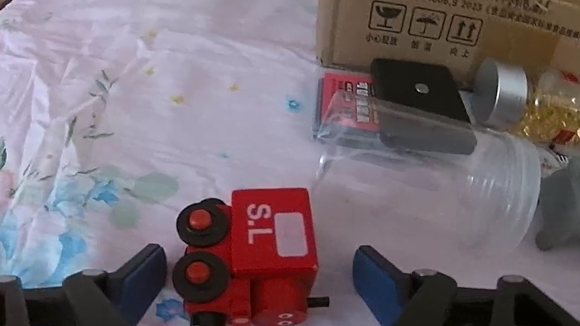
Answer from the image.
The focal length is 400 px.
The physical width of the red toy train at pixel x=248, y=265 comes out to 4.8cm.
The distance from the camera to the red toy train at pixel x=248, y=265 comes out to 12.7cm.
